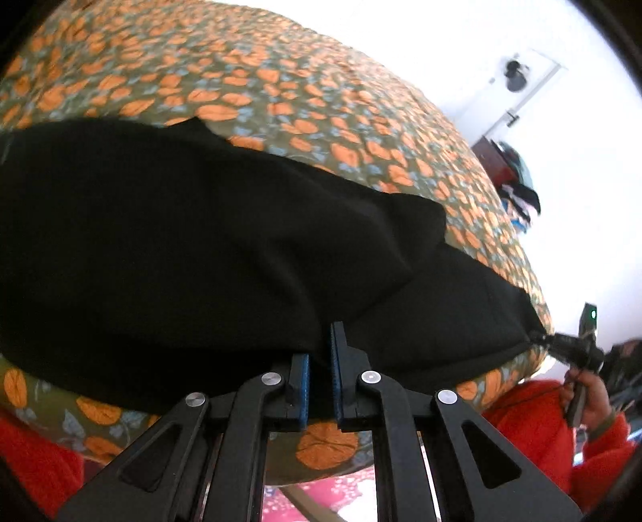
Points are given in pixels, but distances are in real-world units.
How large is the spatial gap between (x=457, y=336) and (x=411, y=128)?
558 millimetres

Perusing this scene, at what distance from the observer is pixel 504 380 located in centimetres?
22.3

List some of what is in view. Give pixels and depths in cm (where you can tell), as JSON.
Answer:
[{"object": "bed", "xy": [280, 88], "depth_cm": 36.1}, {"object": "pants", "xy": [208, 241], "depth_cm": 15.6}, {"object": "red sleeve", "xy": [533, 418]}]

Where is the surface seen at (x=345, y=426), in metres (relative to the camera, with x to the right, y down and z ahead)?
(0.009, 0.051, 0.067)

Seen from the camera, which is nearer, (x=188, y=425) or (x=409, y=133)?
(x=188, y=425)

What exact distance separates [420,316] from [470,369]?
0.290ft

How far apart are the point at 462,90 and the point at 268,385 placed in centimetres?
323.7

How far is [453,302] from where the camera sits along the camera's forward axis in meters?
0.24

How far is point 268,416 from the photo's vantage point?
0.216 feet

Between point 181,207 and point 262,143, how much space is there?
14.6 cm

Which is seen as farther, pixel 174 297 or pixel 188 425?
pixel 174 297

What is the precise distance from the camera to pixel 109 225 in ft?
0.39

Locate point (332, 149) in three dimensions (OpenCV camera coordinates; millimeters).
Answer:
(20, -161, 319)

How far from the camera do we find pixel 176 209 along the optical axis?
0.15m

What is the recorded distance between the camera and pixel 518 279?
1.490 ft

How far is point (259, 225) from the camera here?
17.8cm

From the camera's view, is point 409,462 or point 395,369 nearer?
point 409,462

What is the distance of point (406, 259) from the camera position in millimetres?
237
